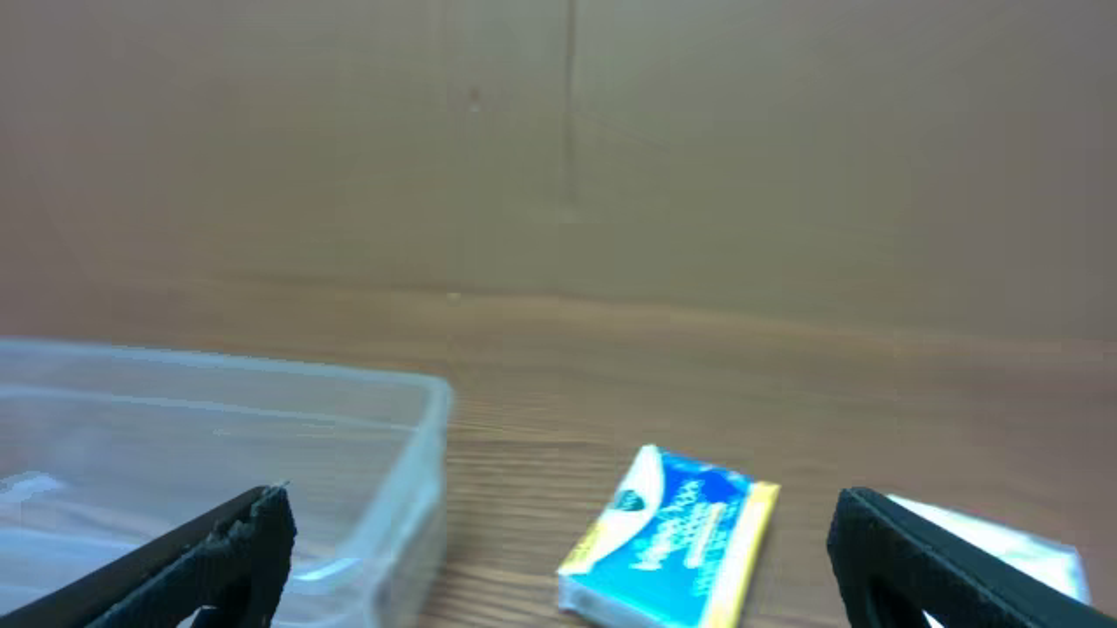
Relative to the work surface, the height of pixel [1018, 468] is 0.0 centimetres.
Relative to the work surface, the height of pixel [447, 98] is 21.3 centimetres.
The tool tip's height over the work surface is 18.8 centimetres.
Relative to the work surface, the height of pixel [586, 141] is 17.2 centimetres.
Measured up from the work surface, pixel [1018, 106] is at 21.2 centimetres.
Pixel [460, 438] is 0.0 centimetres above the work surface.
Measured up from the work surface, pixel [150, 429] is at 3.8 centimetres.
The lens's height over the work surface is 25.9 centimetres.
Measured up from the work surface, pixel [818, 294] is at 2.2 centimetres.
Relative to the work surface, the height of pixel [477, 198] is 10.9 centimetres.
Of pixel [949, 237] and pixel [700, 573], pixel [700, 573] is lower.
